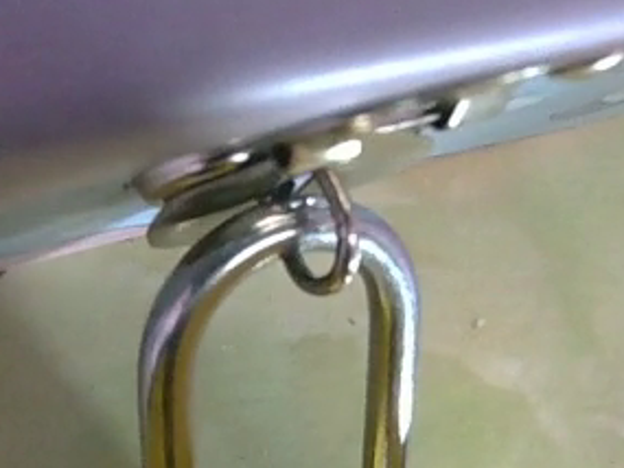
- depth to pixel (557, 167): 13 centimeters
- depth to pixel (603, 455): 12 centimeters
- depth to pixel (29, 270): 9 centimeters
- depth to pixel (18, 383): 9 centimeters
- depth to pixel (110, 235): 10 centimeters
- depth to pixel (125, 455): 10 centimeters
- Euclidean pixel (557, 167)–pixel (603, 455): 4 centimeters
- camera-to-pixel (44, 436) distance: 9 centimeters
